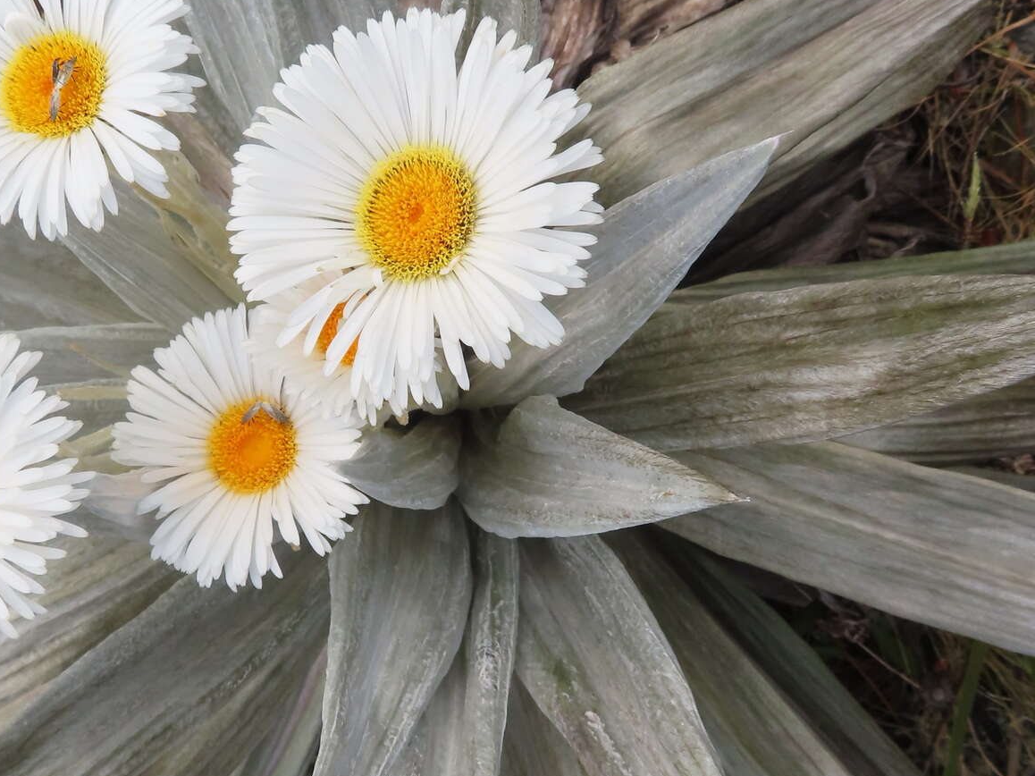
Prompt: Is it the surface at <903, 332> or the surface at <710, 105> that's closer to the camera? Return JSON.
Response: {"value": "surface at <903, 332>"}

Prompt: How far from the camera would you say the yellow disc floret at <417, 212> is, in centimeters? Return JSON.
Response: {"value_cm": 25.2}

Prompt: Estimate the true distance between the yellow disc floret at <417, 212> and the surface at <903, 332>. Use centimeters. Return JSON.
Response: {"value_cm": 10.2}

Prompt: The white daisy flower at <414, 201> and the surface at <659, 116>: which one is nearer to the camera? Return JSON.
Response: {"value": "white daisy flower at <414, 201>"}

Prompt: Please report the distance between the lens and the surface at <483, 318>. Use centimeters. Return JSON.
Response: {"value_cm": 23.8}

